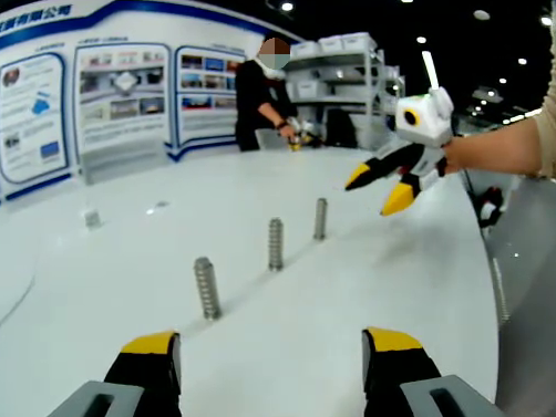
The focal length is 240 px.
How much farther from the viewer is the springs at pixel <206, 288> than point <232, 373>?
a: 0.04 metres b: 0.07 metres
a: 0.04 metres
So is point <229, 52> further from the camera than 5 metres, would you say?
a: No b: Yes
a: No
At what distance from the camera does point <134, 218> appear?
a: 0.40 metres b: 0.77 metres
a: 0.40 metres
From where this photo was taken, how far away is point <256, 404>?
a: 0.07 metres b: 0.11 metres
b: 0.11 metres
